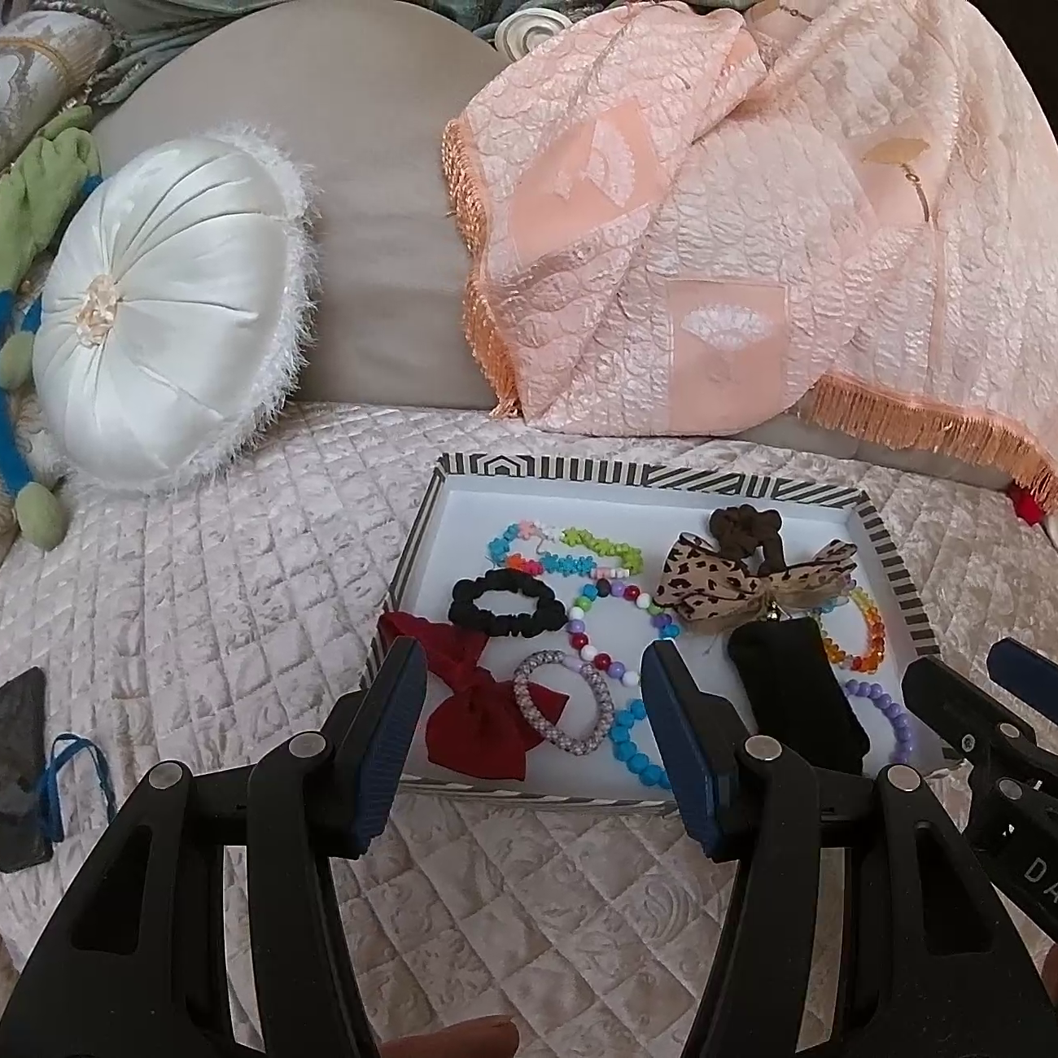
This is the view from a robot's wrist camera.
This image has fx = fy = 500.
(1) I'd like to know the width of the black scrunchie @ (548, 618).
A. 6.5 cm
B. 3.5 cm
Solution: A
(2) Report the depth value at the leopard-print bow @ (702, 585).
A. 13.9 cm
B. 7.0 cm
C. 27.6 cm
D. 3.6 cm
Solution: C
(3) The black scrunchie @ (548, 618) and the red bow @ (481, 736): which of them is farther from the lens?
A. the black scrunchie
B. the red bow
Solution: A
